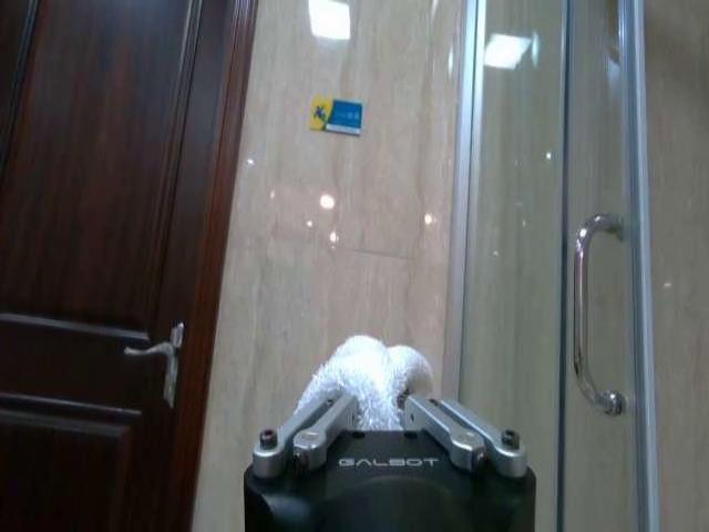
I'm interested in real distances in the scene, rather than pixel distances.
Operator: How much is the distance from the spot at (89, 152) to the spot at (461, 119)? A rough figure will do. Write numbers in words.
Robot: Ninety-seven centimetres.
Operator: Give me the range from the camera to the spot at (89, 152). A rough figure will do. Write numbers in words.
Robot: Ninety-four centimetres.
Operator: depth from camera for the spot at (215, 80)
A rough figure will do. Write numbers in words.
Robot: Ninety-seven centimetres.
